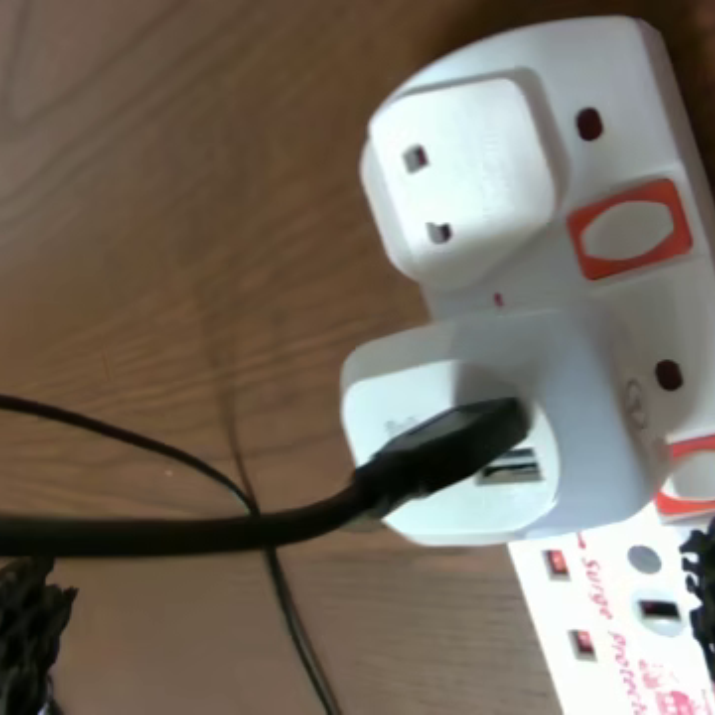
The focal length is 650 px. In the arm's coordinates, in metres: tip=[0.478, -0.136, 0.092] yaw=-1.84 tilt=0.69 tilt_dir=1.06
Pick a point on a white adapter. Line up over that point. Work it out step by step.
White adapter: pixel (592, 428)
Going straight down, the gripper lands at: (487, 485)
Offset right in the picture ≈ 0.019 m
Offset up in the picture ≈ 0.015 m
Picture right, in the arm's axes = (cos(yaw), sin(yaw)) = (cos(-1.84), sin(-1.84)) = (-0.266, -0.964)
Picture up, in the arm's axes = (-sin(yaw), cos(yaw)) = (0.964, -0.266)
Move = offset right × picture right + offset up × picture up = 0.019 × (-0.266, -0.964) + 0.015 × (0.964, -0.266) = (0.009, -0.022) m
New position = tip + move = (0.478, -0.136) + (0.009, -0.022) = (0.487, -0.158) m
Length of the move = √(0.009² + (-0.022)²) = 0.024 m
Lined up before moving (within 0.02 m)? 0.024 ≥ 0.02, so no
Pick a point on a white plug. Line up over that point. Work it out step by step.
White plug: pixel (465, 147)
Going straight down, the gripper lands at: (487, 485)
Offset right in the picture ≈ -0.023 m
Offset up in the picture ≈ 0.064 m
Picture right, in the arm's axes = (cos(yaw), sin(yaw)) = (cos(-1.84), sin(-1.84)) = (-0.266, -0.964)
Picture up, in the arm's axes = (-sin(yaw), cos(yaw)) = (0.964, -0.266)
Move = offset right × picture right + offset up × picture up = -0.023 × (-0.266, -0.964) + 0.064 × (0.964, -0.266) = (0.068, 0.005) m
New position = tip + move = (0.478, -0.136) + (0.068, 0.005) = (0.546, -0.131) m
Length of the move = √(0.068² + 0.005²) = 0.068 m
Lined up before moving (within 0.02 m)? 0.068 ≥ 0.02, so no
